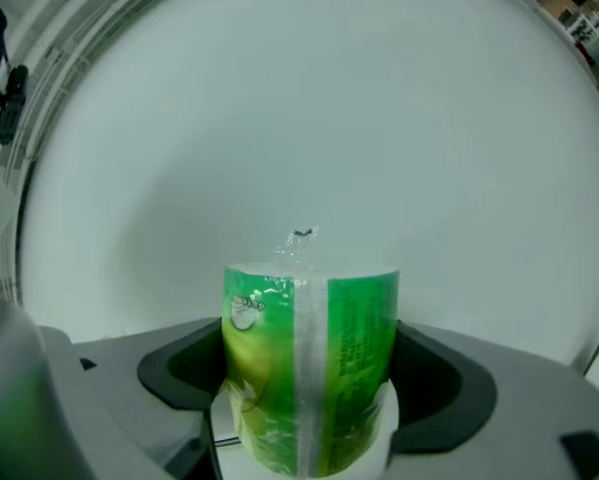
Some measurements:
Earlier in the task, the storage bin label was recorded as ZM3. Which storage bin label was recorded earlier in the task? The storage bin label recorded earlier was ZM3.
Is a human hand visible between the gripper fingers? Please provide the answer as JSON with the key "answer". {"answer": "no"}
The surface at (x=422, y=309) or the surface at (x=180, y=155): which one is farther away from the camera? The surface at (x=180, y=155).
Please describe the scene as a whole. A wrist-mounted or hand-held camera looks past two grey gripper fingers with black pads, and a green cylindrical package with plastic wrapping is between them. Behind it is a broad, plain, pale surface. Parts of the surrounding room are visible in the upper corners.
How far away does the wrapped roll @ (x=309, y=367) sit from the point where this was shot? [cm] 7.0 cm.
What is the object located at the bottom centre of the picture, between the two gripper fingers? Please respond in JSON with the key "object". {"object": "green cylindrical package in clear plastic wrapping"}
